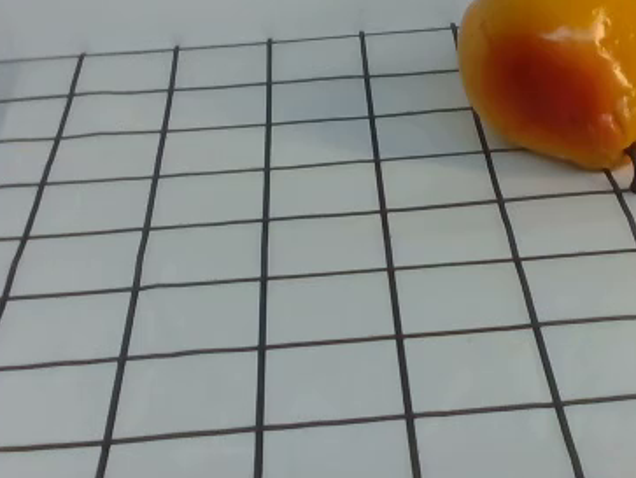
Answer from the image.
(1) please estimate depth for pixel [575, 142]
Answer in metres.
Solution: 0.447 meters
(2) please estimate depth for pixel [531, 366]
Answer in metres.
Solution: 0.369 meters
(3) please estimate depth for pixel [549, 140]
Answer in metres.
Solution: 0.455 meters
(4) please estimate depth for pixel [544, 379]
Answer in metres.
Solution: 0.363 meters
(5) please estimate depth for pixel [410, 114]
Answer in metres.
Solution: 0.525 meters
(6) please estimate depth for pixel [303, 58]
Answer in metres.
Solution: 0.584 meters
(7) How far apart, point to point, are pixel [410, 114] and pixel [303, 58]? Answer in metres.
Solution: 0.087 meters
